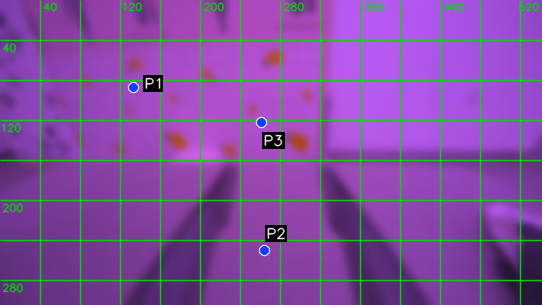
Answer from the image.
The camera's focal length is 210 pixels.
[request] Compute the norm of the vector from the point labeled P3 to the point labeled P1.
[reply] 60.0 centimetres
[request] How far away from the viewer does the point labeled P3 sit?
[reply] 93.3 centimetres
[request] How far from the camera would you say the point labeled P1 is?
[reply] 93.0 centimetres
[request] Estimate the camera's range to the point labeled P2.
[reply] 24.7 centimetres
